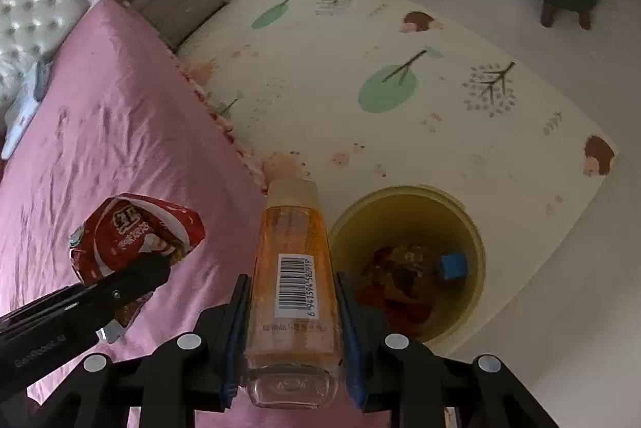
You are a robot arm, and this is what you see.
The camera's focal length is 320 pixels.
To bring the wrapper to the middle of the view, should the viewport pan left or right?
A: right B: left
B
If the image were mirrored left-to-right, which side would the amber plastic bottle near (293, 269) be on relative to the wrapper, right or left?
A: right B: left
B
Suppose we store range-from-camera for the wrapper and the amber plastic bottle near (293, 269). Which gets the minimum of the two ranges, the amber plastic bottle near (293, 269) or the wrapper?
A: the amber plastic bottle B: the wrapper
A
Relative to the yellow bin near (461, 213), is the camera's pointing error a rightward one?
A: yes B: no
B
